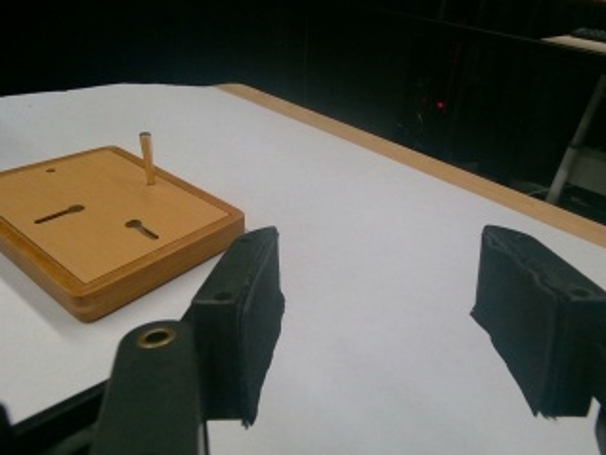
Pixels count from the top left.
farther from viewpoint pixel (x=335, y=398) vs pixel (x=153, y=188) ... pixel (x=153, y=188)
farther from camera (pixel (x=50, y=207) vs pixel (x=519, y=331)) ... pixel (x=50, y=207)
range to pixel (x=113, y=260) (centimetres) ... 24.9
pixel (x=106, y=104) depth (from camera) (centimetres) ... 53.0
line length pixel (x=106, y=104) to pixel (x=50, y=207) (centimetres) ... 28.3
